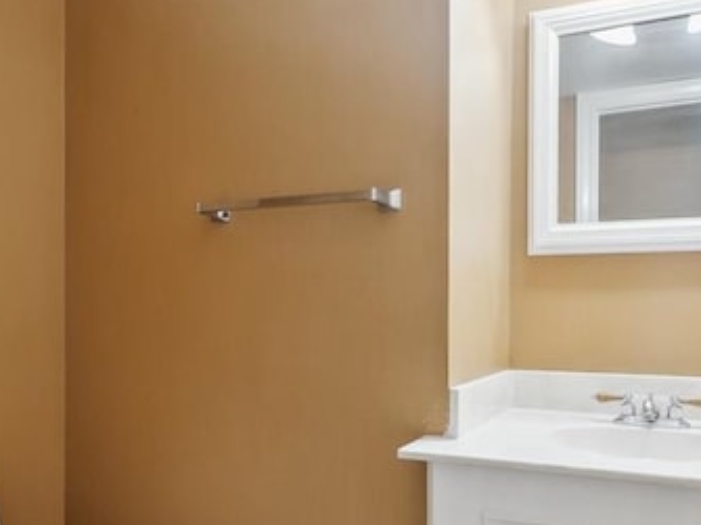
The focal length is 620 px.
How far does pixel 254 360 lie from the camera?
1561mm

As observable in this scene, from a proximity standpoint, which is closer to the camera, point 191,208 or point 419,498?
point 419,498

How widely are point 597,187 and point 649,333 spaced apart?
40 centimetres

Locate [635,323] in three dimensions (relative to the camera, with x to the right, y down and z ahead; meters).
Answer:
(0.73, 0.15, 1.52)

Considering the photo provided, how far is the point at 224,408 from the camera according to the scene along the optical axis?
1592mm

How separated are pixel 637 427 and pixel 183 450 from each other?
1140 mm

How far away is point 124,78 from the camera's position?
1.86m

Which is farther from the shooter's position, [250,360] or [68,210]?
[68,210]

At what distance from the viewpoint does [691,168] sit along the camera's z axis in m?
1.49

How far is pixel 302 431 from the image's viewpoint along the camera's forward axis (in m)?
1.48

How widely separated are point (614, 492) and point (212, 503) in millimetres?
1013

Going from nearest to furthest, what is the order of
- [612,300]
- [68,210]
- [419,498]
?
[419,498]
[612,300]
[68,210]

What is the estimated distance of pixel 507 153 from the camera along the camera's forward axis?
1716 mm

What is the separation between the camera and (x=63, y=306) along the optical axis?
1.90 metres

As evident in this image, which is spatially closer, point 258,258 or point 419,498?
point 419,498

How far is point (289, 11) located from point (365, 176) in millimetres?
463

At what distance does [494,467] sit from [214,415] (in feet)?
2.57

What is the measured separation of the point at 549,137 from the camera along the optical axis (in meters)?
1.66

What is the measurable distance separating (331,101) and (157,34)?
589 mm

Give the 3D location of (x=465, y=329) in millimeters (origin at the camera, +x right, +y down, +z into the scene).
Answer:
(268, 156, 1409)

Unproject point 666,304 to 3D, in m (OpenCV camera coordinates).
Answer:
(0.80, 0.10, 1.49)

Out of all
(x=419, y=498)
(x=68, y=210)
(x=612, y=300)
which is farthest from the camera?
(x=68, y=210)

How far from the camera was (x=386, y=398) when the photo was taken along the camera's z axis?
4.52 ft
